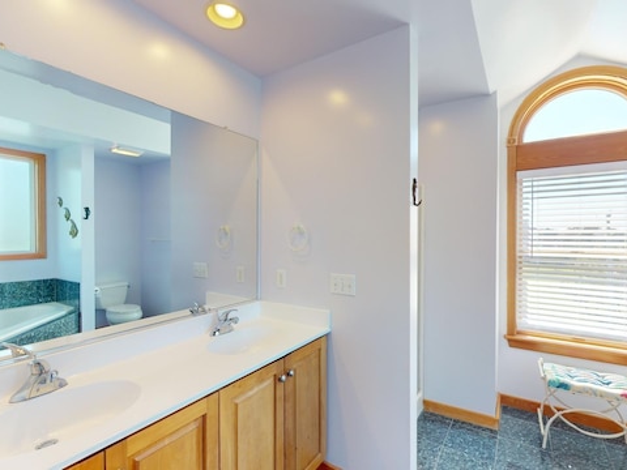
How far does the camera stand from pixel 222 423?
1199 mm

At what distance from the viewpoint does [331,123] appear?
1.75 metres

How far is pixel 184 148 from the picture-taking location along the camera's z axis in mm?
1744

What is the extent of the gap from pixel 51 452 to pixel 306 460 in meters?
1.20

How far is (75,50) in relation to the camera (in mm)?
1282

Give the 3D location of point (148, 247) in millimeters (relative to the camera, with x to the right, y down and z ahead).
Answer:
(-835, 64, 1656)

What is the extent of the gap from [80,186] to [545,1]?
2.42 m

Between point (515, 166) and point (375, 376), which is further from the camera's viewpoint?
point (515, 166)

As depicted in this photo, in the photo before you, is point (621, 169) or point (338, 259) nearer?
point (338, 259)

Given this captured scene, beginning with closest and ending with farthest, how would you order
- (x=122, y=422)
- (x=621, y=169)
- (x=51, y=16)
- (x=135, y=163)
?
(x=122, y=422), (x=51, y=16), (x=135, y=163), (x=621, y=169)

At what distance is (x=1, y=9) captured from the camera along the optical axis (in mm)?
1127

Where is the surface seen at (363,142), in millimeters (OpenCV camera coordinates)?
(274, -489, 1640)

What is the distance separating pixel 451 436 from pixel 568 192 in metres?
2.05

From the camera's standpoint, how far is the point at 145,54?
1498 mm

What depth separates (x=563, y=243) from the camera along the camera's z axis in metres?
2.35

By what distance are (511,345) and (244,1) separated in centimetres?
297

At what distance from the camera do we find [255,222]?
2.05 metres

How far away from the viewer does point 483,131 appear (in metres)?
2.23

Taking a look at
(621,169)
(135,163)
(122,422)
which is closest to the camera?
(122,422)

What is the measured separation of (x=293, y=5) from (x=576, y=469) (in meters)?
3.00

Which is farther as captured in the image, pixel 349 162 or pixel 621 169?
pixel 621 169

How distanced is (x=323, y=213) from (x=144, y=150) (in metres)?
0.96

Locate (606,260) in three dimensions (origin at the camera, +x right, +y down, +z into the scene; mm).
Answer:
(2220, 193, 2201)
